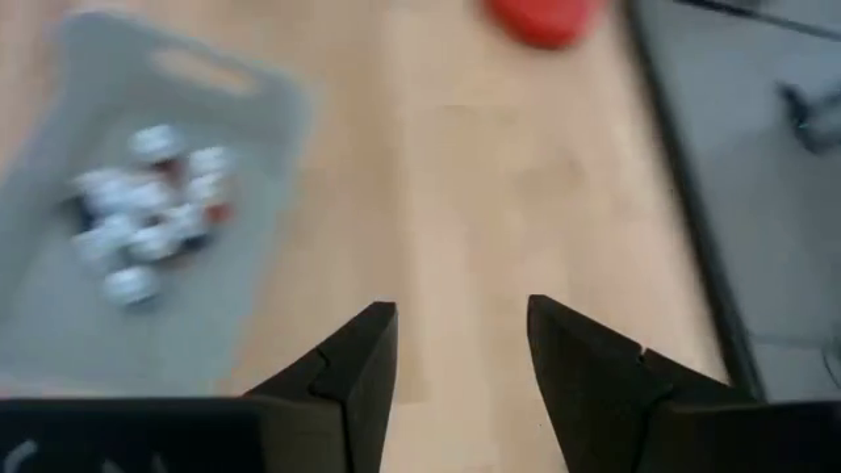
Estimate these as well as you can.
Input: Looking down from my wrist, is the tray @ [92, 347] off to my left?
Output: Yes.
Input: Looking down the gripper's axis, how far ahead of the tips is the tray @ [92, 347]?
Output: 4.3 in.
